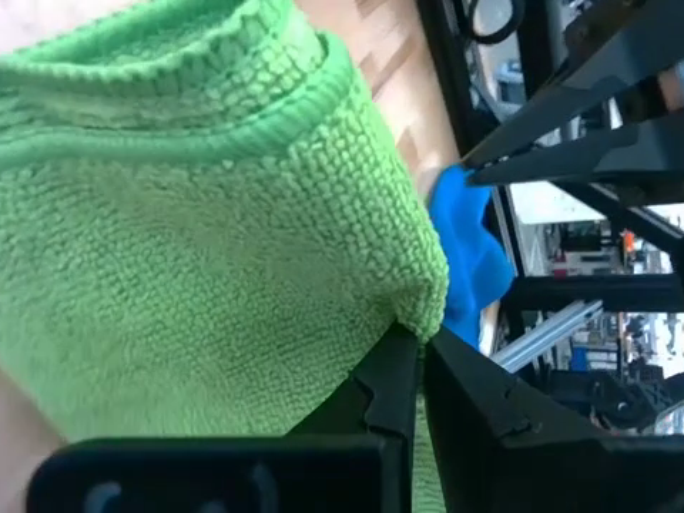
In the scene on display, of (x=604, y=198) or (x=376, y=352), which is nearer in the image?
(x=376, y=352)

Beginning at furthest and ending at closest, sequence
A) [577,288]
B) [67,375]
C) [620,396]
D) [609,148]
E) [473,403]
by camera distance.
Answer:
[620,396] > [577,288] > [609,148] > [67,375] > [473,403]

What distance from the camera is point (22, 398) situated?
0.386 feet

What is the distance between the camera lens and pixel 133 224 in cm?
9.9

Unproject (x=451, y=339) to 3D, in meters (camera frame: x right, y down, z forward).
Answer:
(0.022, 0.017, 0.092)

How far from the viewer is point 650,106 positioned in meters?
0.152

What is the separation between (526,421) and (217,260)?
70 mm

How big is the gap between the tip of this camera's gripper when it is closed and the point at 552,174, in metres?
0.073

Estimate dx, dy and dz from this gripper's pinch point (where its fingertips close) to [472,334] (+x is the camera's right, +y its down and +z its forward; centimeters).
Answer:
(9.6, 4.8, 28.7)

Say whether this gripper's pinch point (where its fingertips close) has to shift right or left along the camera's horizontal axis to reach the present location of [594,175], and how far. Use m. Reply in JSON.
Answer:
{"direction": "right", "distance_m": 0.063}

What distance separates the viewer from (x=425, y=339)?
94 mm

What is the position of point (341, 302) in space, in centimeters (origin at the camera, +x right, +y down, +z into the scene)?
(0.0, 1.0, 10.0)

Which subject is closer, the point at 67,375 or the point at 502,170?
the point at 67,375

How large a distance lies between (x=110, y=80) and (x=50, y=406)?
87mm

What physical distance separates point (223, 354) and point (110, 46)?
7.0cm

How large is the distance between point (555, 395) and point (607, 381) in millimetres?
75

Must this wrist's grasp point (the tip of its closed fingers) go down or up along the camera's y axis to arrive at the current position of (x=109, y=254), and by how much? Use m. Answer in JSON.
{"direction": "up", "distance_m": 0.021}

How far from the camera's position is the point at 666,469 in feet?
0.108

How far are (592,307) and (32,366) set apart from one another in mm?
487

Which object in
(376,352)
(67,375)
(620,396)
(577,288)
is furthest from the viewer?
(620,396)

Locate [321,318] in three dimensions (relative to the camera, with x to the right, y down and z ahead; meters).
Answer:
(-0.004, 0.014, 0.104)

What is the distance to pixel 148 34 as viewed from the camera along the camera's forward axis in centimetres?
7.5

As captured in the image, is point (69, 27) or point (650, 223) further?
point (650, 223)

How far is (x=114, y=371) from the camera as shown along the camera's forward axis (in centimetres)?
11.6

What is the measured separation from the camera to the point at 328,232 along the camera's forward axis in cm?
8.6

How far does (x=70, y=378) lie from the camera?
0.116 m

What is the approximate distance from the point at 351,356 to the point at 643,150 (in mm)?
110
